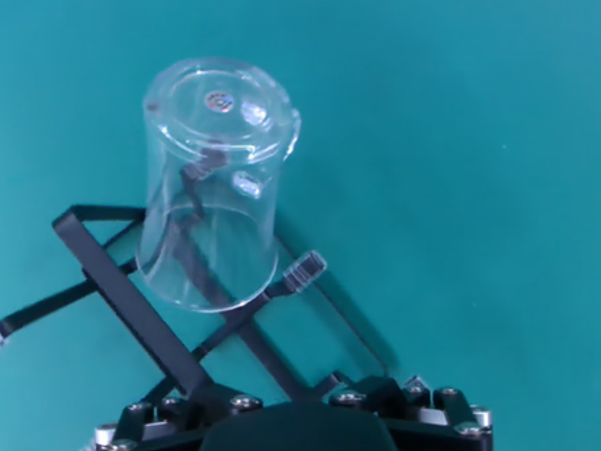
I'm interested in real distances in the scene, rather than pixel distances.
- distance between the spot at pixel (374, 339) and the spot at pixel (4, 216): 28.7 cm
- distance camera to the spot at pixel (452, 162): 43.3 cm
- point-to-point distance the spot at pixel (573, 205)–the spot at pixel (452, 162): 9.2 cm
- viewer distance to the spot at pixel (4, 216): 44.1 cm
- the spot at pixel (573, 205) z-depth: 43.1 cm
